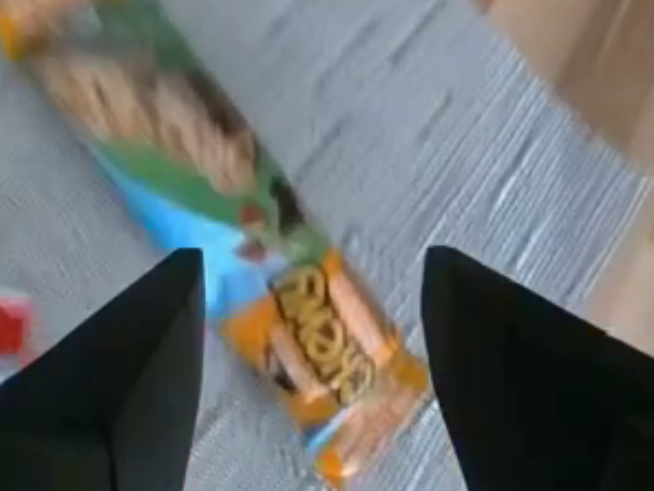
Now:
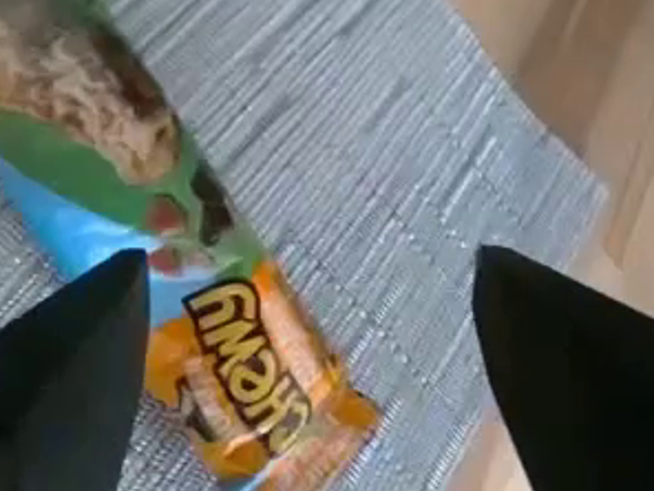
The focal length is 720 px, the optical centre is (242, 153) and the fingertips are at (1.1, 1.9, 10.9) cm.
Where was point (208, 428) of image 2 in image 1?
[292, 384]
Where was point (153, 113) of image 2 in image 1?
[237, 135]
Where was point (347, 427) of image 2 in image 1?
[407, 387]
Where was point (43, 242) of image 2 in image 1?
[158, 237]
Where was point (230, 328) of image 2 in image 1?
[305, 301]
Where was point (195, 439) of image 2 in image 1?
[282, 393]
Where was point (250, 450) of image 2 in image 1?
[325, 401]
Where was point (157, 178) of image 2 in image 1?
[242, 185]
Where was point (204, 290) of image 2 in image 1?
[283, 273]
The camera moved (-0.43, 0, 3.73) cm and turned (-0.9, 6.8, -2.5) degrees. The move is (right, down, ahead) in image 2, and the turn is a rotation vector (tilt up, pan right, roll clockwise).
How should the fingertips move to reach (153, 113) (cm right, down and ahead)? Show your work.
In image 1: (237, 135)
Lens distortion: small
Corrected for the turn = (237, 135) rotated by (0.9, -6.8, 2.5) degrees = (152, 121)
Parallax in y = 121 - 113 = 8 px, too small to triangulate
Depth: about 12.1 cm
Right of the camera = (x - centre x) * depth / focal length = (153 - 242) * 12.1 / 720 = -1.5 cm
Down from the camera = (y - centre y) * depth / focal length = (113 - 153) * 12.1 / 720 = -0.7 cm
Offset = (right, down, depth) - fingertips = (-1.5, -0.7, 12.1) - (1.1, 1.9, 10.9) = (-2.6, -2.6, 1.2) cm
Between the fingers? no
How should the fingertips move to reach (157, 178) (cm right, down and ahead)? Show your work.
In image 1: (242, 185)
Lens distortion: small
Corrected for the turn = (242, 185) rotated by (0.9, -6.8, 2.5) degrees = (155, 172)
Parallax in y = 172 - 178 = -6 px, too small to triangulate
Depth: about 11.9 cm
Right of the camera = (x - centre x) * depth / focal length = (157 - 242) * 11.9 / 720 = -1.4 cm
Down from the camera = (y - centre y) * depth / focal length = (178 - 153) * 11.9 / 720 = 0.4 cm
Offset = (right, down, depth) - fingertips = (-1.4, 0.4, 11.9) - (1.1, 1.9, 10.9) = (-2.5, -1.5, 1.0) cm
Between the fingers? maybe
